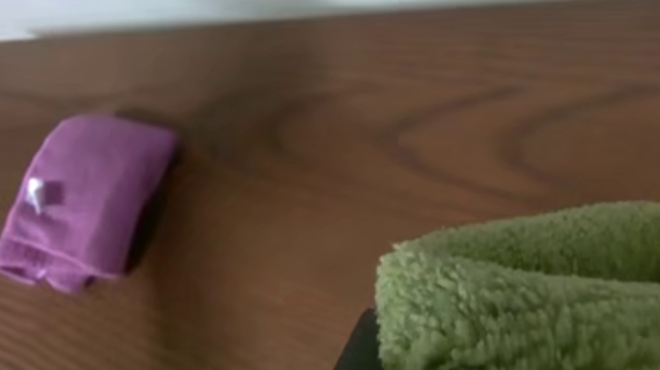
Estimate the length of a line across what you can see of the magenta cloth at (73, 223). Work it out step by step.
Actual span ≈ 14.8 cm
Endpoints: (50, 282), (118, 117)
Apparent span = sqrt((118 - 50)^2 + (282 - 117)^2) = 178 px
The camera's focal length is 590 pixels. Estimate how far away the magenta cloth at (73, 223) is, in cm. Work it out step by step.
Depth = focal length * actual span / apparent span = 590 * 14.8 / 178 = 49.1 cm
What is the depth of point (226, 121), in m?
0.495
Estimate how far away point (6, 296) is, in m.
0.545
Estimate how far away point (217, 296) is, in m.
0.429
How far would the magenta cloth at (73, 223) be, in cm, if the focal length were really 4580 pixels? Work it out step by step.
Depth = focal length * actual span / apparent span = 4580 * 14.8 / 178 = 380.8 cm
